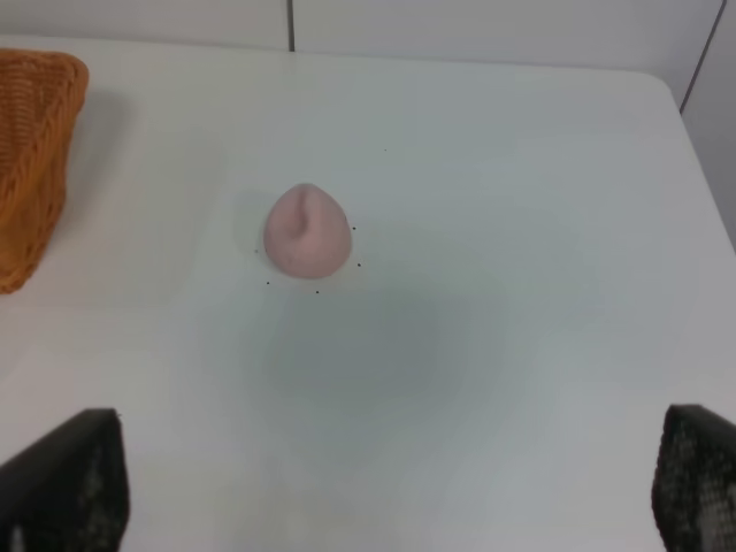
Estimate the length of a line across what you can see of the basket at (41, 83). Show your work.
Physical size ≈ 14.0 cm
Edges: (44, 52), (44, 250)
Size in pixels = 250 - 52 = 198 px
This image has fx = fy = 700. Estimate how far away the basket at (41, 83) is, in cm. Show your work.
Depth = focal length × physical size / size in pixels = 700 × 14.0 / 198 = 49.5 cm
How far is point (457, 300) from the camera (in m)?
0.48
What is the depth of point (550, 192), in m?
0.56
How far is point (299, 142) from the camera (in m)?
0.59
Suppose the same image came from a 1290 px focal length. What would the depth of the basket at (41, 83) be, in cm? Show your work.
Depth = focal length × physical size / size in pixels = 1290 × 14.0 / 198 = 91.2 cm
